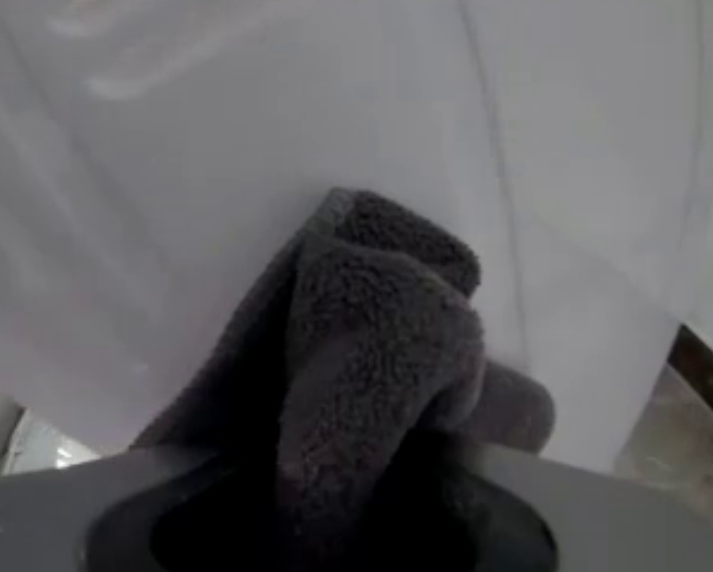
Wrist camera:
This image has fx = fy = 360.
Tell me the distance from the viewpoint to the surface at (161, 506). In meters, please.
Approximately 0.06 meters.

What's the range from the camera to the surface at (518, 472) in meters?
Somewhere near 0.08 meters.

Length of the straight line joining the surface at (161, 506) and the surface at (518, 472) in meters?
~0.08 meters

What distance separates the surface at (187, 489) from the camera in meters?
I'd estimate 0.07 meters.

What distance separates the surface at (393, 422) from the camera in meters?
The depth is 0.08 meters.

